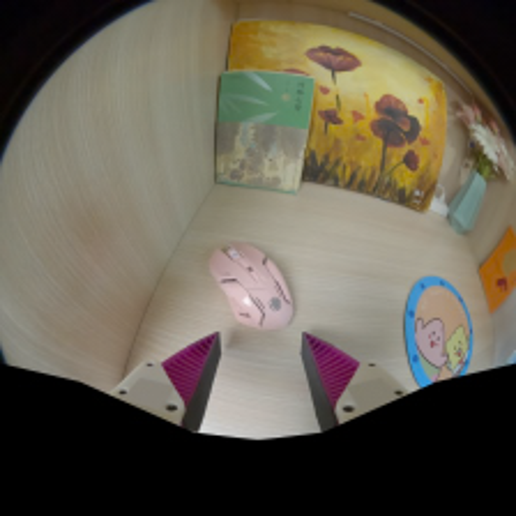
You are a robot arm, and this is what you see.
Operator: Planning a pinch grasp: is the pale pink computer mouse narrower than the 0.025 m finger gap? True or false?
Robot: false
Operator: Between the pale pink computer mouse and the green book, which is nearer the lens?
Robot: the pale pink computer mouse
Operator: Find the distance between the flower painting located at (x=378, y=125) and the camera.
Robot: 0.274 m
